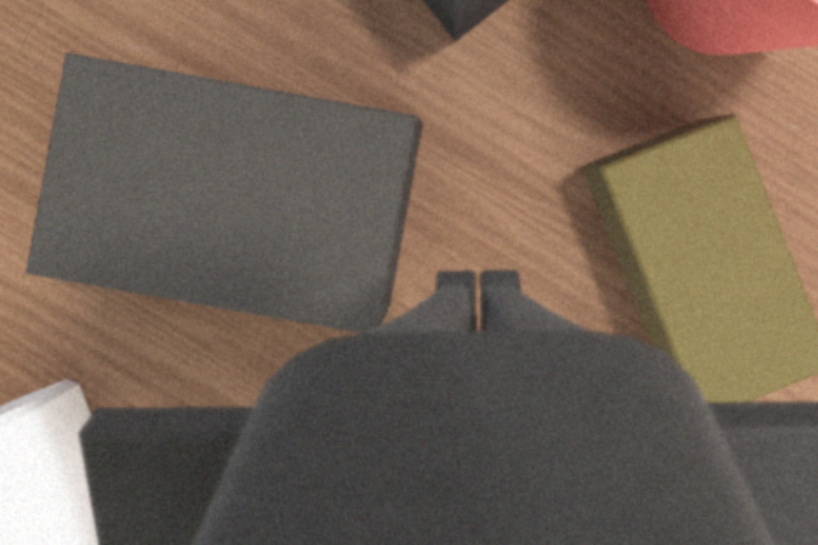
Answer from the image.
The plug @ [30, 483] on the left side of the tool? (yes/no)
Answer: Yes.
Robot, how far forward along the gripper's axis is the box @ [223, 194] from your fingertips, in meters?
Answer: Around 0.067 meters forward.
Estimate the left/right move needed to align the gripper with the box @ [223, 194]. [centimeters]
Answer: 6.5 centimeters left to line up with the box @ [223, 194].
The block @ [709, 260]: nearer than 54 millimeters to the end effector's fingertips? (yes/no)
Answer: No.
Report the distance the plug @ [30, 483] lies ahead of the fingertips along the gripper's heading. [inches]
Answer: Roughly 2.1 inches ahead of the tips.
